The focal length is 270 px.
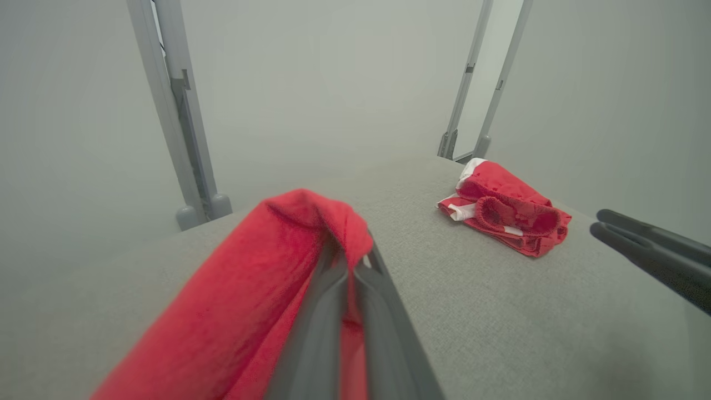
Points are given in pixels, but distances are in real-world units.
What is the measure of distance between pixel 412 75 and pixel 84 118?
0.82 m

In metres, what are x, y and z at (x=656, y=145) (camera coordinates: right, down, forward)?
(0.892, -0.205, 0.760)

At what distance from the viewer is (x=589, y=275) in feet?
1.14

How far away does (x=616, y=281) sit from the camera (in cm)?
34.5

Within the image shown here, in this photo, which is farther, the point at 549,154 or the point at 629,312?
the point at 549,154

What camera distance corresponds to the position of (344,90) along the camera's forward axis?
71.7 cm

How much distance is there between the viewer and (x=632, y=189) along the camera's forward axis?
846mm

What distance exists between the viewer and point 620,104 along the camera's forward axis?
814mm

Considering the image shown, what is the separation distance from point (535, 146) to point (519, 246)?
0.93 metres

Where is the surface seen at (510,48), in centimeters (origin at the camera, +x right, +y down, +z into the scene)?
(61.9, -66.6, 106.2)

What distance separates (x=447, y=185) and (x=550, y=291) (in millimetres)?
238

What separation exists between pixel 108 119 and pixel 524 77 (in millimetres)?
1277

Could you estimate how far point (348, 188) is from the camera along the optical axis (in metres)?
0.45

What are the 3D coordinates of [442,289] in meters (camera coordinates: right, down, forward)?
(0.091, 0.080, 0.286)

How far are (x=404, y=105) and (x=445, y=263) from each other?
2.395 feet

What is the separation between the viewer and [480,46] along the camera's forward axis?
1.01m

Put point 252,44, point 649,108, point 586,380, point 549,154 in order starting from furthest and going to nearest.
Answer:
point 549,154 → point 649,108 → point 252,44 → point 586,380

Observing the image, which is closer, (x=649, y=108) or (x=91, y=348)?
(x=91, y=348)

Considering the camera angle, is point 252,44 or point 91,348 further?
point 252,44

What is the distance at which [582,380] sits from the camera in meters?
0.23

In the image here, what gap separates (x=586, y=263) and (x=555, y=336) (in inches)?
6.47

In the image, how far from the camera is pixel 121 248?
1.708 feet

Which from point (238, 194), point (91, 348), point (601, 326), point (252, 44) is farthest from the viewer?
point (238, 194)
